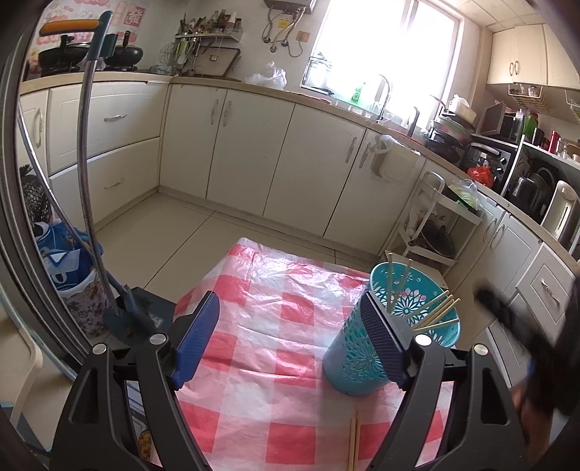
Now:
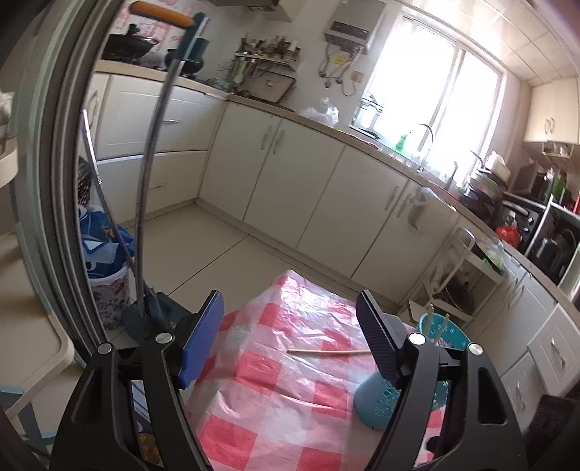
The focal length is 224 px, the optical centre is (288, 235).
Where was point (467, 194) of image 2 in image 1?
[432, 138]
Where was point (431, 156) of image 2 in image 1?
[389, 104]
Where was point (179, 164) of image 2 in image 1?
[133, 157]
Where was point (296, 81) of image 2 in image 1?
[241, 51]
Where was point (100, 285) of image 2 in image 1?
[75, 294]
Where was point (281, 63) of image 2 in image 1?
[223, 36]
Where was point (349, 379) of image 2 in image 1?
[315, 343]
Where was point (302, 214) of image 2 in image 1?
[263, 181]
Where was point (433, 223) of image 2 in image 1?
[397, 169]
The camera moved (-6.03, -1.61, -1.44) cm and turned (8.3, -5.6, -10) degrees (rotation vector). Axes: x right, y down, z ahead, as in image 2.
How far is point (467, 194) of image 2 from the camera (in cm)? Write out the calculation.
In image 1: (432, 138)
Lens distortion: too large to triangulate
Depth by eye ~ 126.0 cm
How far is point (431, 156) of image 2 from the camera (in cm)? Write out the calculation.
In image 1: (389, 104)
Lens distortion: too large to triangulate
Depth by eye ~ 140.3 cm
